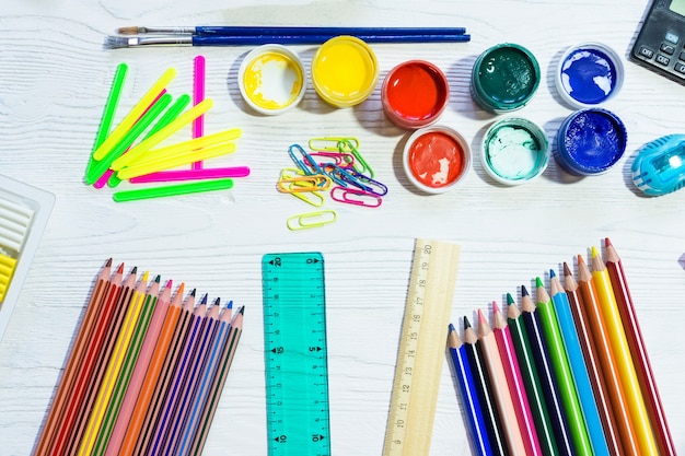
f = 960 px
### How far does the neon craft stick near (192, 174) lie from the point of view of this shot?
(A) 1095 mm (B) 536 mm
B

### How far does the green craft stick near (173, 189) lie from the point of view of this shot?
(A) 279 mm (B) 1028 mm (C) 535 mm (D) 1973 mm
C

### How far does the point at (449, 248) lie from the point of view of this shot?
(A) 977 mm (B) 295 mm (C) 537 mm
C

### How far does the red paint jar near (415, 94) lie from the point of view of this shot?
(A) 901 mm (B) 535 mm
B

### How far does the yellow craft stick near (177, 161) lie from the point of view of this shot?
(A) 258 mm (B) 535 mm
B

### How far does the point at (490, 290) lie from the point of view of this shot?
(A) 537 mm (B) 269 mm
A

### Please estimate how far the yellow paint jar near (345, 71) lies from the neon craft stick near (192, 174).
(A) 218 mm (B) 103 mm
B

